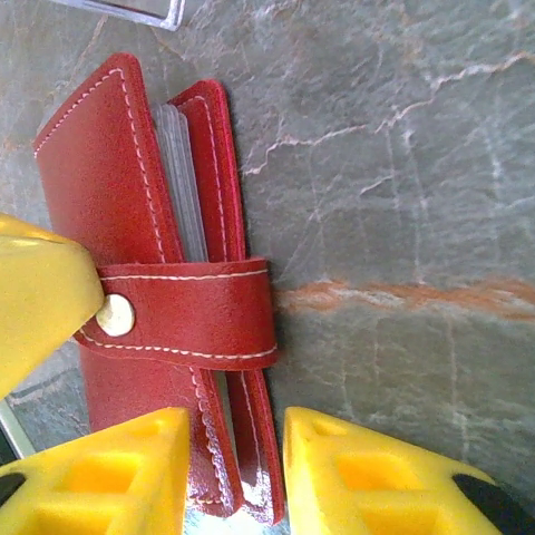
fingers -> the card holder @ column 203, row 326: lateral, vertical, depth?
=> 0 inches left / 1 inch up / 0 inches forward.
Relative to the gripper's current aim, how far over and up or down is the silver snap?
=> 1 inch left / 1 inch up.
